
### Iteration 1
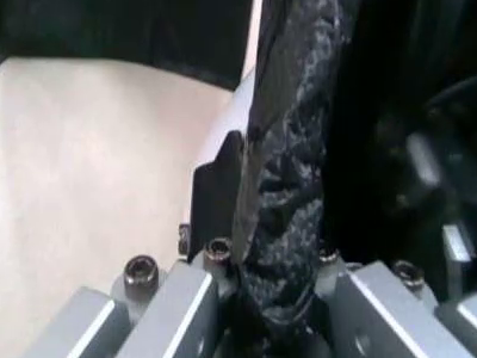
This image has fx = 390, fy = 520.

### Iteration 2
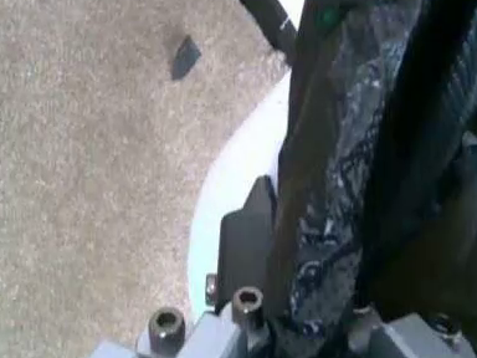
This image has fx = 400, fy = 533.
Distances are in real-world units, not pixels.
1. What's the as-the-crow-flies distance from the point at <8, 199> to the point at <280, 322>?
About 376 mm.
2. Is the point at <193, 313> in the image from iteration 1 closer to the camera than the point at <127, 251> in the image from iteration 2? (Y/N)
Y.
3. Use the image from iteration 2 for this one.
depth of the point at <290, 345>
About 84 mm.
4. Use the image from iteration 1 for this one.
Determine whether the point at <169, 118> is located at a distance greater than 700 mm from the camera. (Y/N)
N.
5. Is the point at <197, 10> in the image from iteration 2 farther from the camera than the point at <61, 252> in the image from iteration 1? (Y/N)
Y.
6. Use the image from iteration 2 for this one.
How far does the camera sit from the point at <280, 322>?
About 86 mm.
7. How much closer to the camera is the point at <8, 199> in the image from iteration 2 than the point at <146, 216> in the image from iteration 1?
78 mm.
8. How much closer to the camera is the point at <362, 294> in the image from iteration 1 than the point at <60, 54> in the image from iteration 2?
327 mm.
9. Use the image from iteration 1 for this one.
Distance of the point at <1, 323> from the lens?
About 430 mm.
